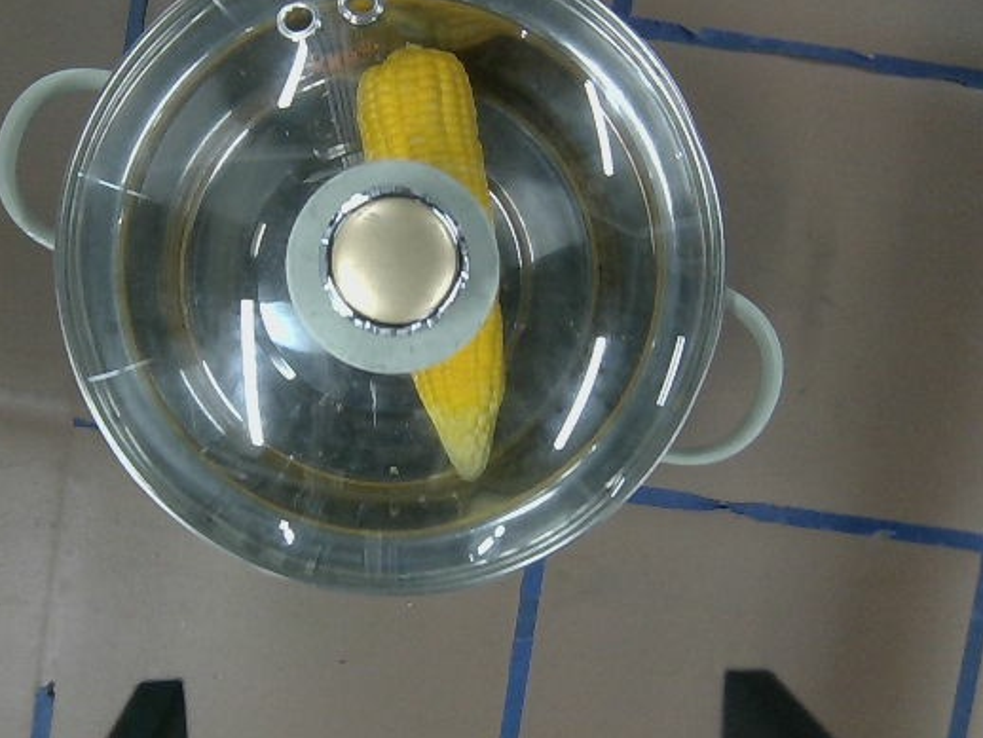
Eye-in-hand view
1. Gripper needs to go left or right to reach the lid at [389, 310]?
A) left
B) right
A
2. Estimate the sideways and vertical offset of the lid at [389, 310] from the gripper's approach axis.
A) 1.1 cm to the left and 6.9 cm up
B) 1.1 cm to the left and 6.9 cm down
A
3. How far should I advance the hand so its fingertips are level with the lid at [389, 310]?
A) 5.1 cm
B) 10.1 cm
B
